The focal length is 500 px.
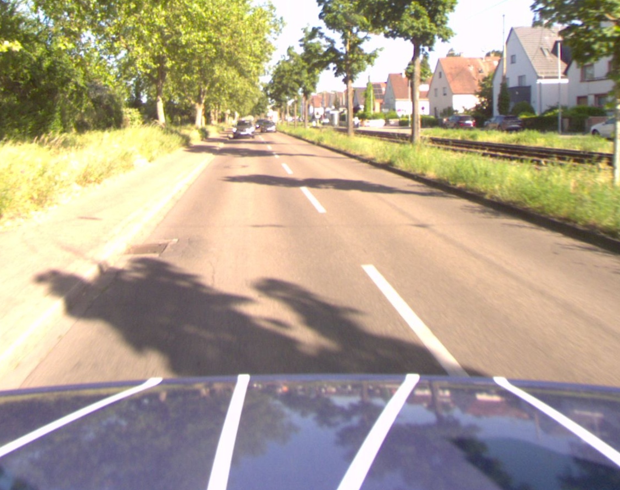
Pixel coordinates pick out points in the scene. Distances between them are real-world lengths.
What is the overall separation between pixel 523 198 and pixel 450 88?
74.9m

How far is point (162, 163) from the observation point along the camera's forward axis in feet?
57.1

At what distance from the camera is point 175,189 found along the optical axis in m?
11.3

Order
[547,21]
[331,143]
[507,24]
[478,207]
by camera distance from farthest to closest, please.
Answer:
1. [507,24]
2. [331,143]
3. [478,207]
4. [547,21]

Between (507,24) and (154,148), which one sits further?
(507,24)

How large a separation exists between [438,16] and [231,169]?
316 inches

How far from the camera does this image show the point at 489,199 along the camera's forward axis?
9162 millimetres

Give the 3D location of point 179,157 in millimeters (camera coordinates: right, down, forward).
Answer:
(-5415, -3522, 19905)

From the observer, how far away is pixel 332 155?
22469mm

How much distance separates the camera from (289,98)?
6439 cm

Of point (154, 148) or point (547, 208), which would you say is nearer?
point (547, 208)

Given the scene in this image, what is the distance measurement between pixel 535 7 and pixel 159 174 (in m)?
10.2

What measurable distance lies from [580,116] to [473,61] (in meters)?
42.7

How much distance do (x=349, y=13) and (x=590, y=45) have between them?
1987 cm

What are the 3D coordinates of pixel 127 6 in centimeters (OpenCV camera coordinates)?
(-385, -493, 933)

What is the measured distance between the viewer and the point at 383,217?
28.6 ft

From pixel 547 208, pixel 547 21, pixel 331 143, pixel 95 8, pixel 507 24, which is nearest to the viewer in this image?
pixel 547 208

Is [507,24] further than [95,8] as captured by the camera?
Yes

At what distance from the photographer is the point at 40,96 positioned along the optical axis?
2138 cm

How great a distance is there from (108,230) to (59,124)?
21128 mm

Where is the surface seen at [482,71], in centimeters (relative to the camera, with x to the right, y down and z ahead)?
(2665, -2726, 7833)

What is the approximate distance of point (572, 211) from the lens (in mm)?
7400

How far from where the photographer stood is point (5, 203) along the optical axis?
259 inches
